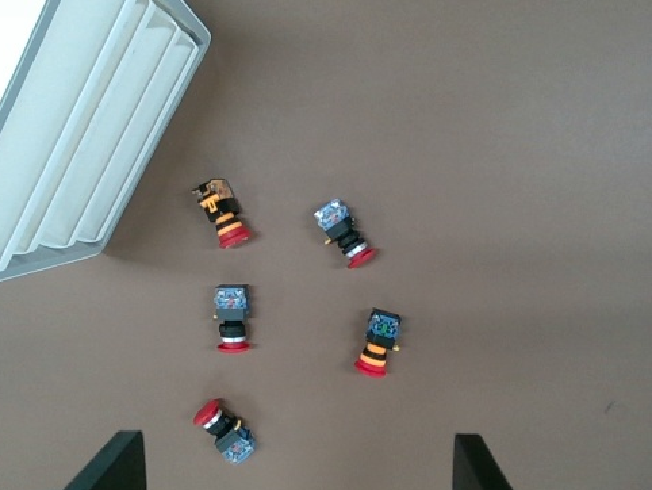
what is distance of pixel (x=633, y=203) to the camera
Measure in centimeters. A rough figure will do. 61 centimeters
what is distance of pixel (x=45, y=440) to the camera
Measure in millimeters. 661 millimeters
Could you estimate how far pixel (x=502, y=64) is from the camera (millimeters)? 598 millimeters
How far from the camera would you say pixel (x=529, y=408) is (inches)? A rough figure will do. 25 inches
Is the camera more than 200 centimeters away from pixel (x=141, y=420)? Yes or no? no
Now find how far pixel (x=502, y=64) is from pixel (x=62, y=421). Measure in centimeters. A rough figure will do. 69 centimeters
